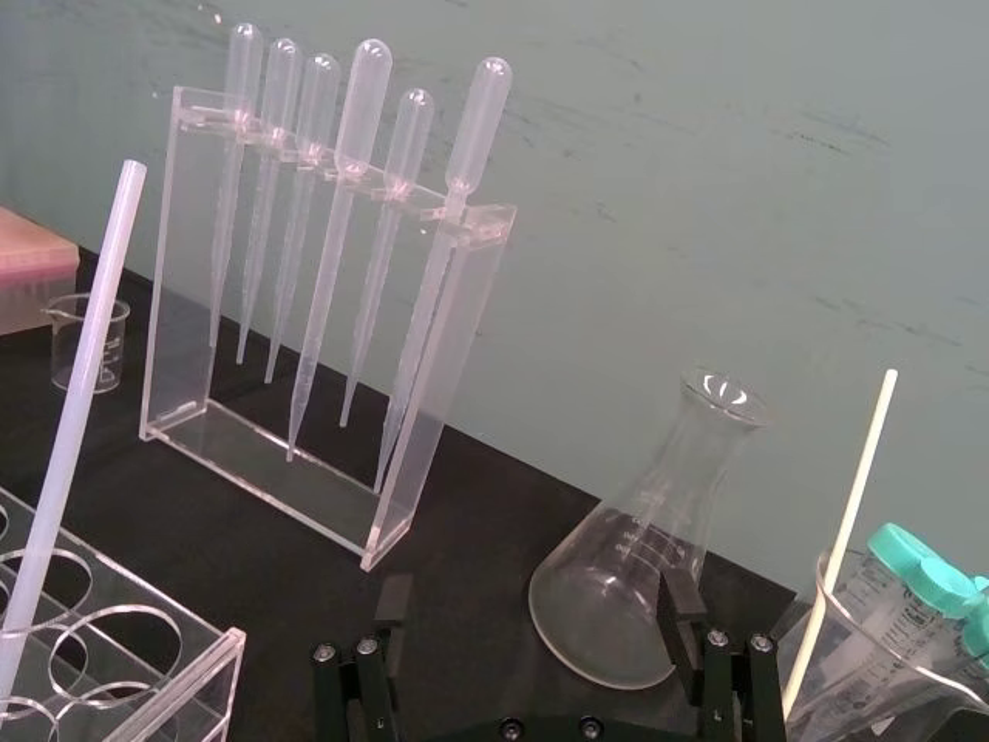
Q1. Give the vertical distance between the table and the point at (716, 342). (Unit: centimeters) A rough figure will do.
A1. Its height is 7 centimeters.

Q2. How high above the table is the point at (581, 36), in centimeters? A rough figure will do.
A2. It's 29 centimeters up.

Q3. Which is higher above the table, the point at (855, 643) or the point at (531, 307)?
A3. It's the point at (855, 643).

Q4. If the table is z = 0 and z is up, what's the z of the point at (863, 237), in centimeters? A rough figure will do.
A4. It's 21 centimeters up.

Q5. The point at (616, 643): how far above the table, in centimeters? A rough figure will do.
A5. It's 2 centimeters up.

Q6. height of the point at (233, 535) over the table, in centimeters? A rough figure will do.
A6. Its height is 0 centimeters.

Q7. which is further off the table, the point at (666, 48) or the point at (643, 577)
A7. The point at (666, 48) is higher.

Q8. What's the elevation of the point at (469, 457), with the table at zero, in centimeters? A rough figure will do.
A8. Its height is 0 centimeters.

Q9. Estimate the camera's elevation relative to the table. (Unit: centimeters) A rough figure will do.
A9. The camera is at 24 centimeters.

